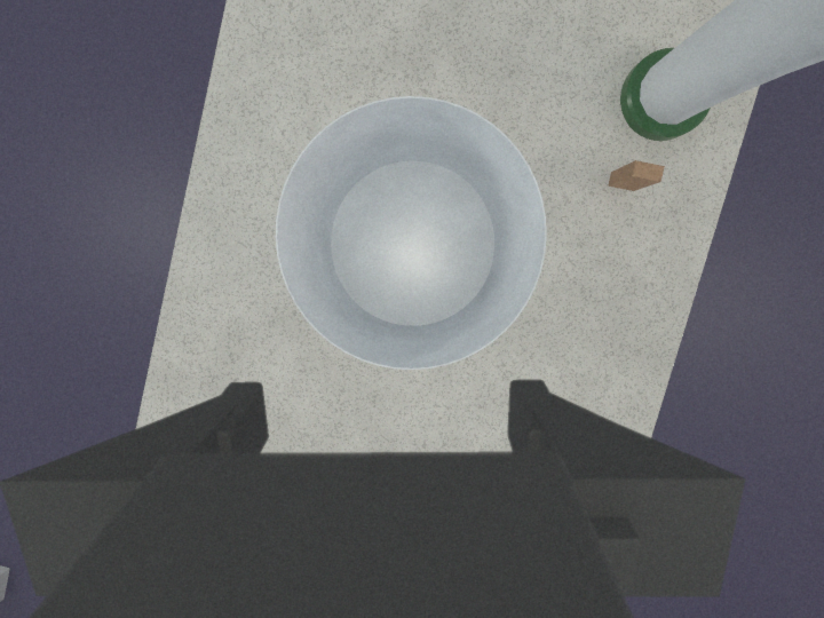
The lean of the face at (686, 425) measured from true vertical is 90 deg.
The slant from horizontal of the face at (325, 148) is 85 deg.
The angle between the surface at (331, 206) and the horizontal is 85 deg.
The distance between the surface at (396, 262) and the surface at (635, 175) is 25 cm.
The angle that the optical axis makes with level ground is 85 deg.
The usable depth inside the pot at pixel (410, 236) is 16 cm.
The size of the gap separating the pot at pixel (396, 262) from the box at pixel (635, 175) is 13 cm.
